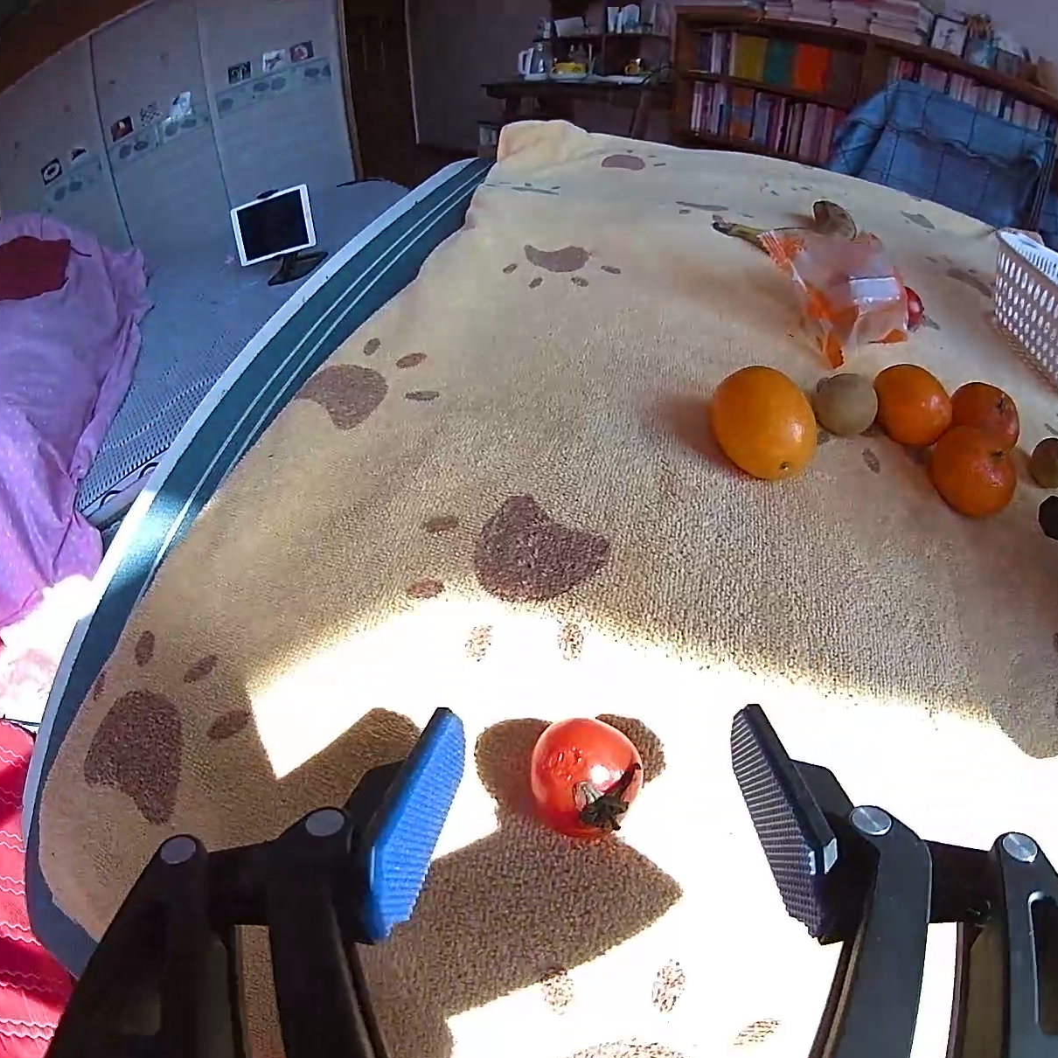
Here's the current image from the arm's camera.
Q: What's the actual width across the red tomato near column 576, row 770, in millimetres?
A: 25
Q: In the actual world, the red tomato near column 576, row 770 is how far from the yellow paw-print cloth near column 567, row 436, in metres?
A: 0.132
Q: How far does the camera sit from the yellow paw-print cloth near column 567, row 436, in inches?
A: 8.0
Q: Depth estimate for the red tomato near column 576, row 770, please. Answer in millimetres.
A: 111
